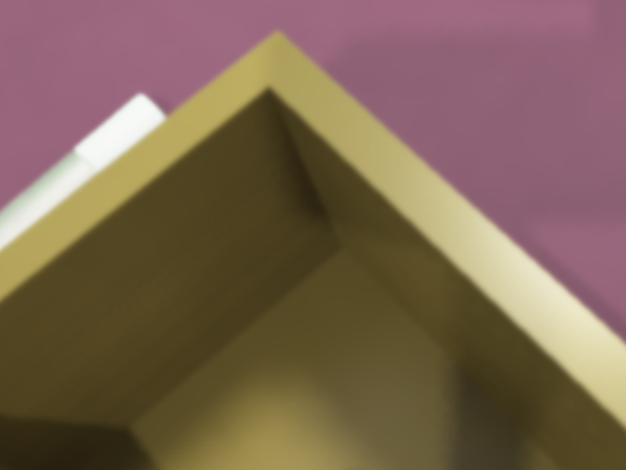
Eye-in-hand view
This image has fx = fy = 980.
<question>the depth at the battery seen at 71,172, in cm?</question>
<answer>22.4cm</answer>
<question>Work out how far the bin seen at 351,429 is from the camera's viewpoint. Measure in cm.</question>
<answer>19.4cm</answer>
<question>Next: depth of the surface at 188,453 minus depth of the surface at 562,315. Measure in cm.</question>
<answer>6.8cm</answer>
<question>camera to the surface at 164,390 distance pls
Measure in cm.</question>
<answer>20.4cm</answer>
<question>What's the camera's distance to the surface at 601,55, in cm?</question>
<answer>22.4cm</answer>
